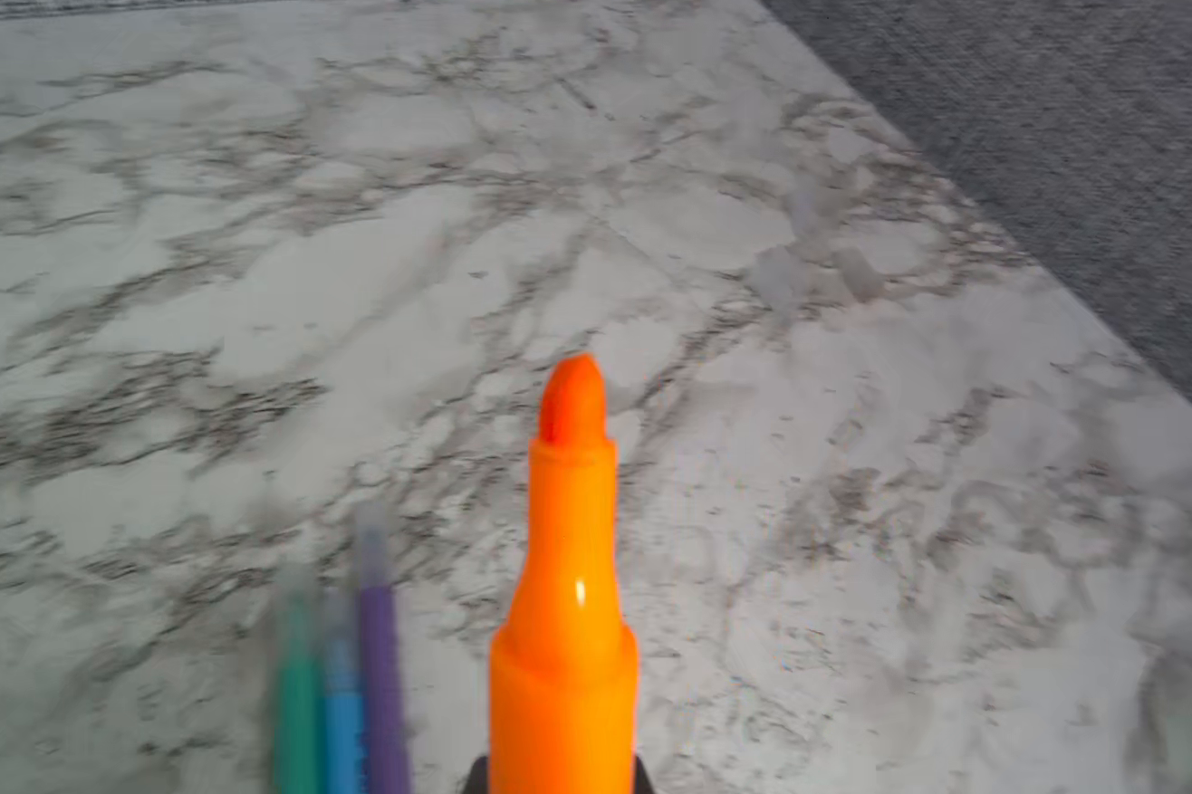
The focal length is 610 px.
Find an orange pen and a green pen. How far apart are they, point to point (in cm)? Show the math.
Orange pen: at (555, 779), depth: about 5.7 cm
Green pen: at (295, 586), depth: about 24.4 cm
Difference in the image plane: about 10.5 cm
Depth difference = 24.4 - 5.7 = 18.7 cm
Total distance = sqrt(difference in the image plane^2 + depth difference^2) = sqrt(10.5^2 + 18.7^2) = 21.4 cm
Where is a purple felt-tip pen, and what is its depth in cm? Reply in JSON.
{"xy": [379, 662], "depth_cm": 23.4}
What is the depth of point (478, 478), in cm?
29.3
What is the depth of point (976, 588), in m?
0.327
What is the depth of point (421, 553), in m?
0.270
